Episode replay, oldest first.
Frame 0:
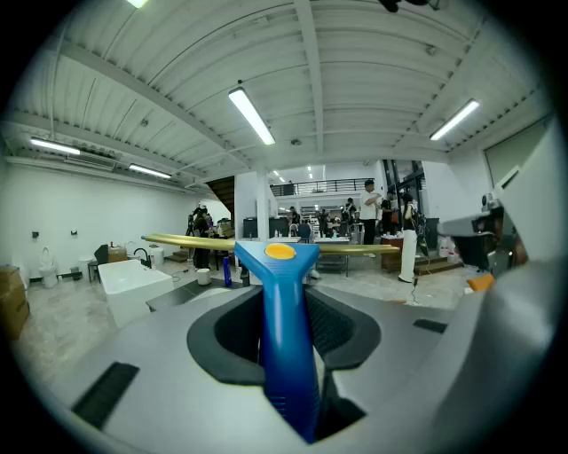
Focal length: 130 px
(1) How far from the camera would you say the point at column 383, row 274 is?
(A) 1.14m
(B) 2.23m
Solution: (B)
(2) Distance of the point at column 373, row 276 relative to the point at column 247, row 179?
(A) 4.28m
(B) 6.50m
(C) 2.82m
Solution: (A)
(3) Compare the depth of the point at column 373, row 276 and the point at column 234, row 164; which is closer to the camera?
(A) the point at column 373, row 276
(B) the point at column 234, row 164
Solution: (A)
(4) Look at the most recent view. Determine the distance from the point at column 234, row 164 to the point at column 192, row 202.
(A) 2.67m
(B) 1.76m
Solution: (A)
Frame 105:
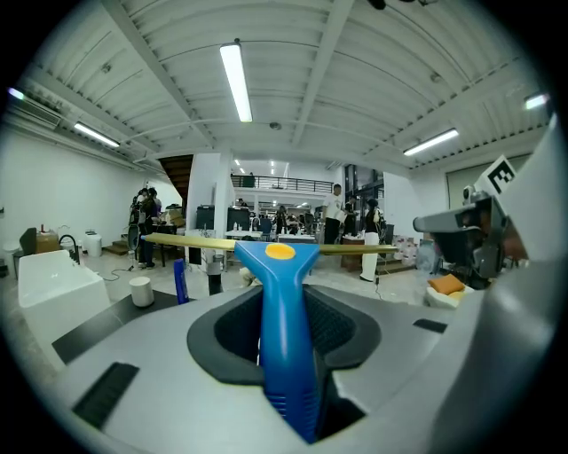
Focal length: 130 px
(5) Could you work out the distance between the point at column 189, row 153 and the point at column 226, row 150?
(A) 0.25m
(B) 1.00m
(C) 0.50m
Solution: (B)
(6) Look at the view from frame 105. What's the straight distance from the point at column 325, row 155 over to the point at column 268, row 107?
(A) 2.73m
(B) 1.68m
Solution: (B)
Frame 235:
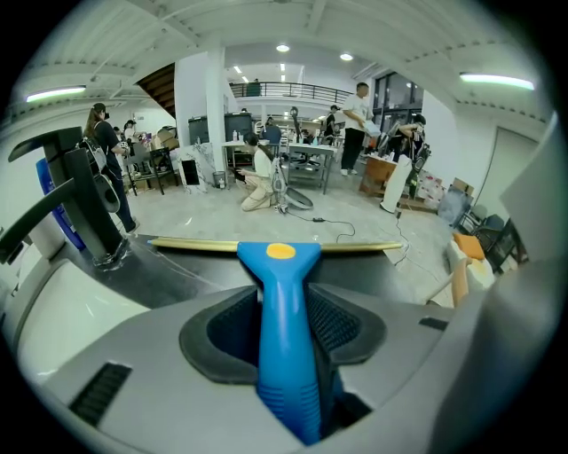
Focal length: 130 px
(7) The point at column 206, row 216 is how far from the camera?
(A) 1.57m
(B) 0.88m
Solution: (A)
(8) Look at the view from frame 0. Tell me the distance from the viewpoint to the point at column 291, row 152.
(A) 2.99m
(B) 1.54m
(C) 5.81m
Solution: (A)
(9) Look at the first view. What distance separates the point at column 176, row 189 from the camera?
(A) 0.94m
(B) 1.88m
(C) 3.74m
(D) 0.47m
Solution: (C)
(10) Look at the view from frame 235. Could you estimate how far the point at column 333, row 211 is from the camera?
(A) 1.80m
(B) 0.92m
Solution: (A)
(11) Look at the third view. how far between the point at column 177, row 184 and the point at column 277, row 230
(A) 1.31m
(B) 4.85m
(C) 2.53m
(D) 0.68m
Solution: (C)
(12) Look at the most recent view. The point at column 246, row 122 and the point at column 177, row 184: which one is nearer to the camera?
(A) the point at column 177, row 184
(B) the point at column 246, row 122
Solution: (B)
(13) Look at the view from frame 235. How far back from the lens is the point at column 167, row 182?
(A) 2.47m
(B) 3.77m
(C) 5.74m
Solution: (A)
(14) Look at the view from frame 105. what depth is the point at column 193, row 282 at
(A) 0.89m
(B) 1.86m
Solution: (B)
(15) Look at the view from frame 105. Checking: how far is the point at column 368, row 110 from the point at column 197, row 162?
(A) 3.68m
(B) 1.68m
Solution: (A)
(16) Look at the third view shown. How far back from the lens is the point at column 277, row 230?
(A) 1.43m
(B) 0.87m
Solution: (A)
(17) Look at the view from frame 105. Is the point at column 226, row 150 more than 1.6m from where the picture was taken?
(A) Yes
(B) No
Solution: (A)
